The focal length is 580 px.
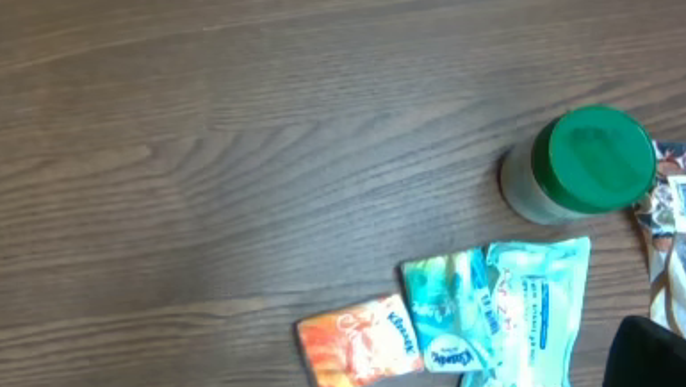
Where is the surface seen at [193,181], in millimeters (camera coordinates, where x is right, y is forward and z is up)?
(-114, 430, 9)

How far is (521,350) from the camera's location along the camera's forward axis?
0.41m

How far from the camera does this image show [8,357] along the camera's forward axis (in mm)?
393

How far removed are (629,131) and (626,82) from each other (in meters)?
0.12

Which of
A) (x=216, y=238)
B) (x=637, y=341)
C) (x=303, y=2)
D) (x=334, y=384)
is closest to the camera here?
(x=637, y=341)

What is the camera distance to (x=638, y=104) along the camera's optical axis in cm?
47.9

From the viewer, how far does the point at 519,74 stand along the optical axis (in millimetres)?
473

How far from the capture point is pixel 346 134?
45.0cm

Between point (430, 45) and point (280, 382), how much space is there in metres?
0.28

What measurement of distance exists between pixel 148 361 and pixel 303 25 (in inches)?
11.09

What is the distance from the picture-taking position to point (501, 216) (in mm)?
451

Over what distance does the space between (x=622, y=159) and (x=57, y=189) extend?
388 mm

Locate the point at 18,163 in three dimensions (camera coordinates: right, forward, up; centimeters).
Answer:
(-25.0, 41.8, 2.2)

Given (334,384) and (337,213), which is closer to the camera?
(334,384)

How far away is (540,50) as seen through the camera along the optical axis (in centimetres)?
47.8

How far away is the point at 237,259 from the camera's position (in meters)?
0.42

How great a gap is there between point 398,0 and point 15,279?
1.210ft

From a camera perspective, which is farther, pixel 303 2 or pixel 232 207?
pixel 303 2

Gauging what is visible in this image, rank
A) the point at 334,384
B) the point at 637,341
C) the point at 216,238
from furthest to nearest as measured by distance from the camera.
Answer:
the point at 216,238 → the point at 334,384 → the point at 637,341

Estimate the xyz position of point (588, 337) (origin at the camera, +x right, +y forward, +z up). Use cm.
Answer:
(17.0, 44.2, -10.0)

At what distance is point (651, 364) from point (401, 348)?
32.0 centimetres

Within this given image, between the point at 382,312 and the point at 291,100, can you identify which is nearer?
the point at 382,312

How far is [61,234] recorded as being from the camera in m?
0.41
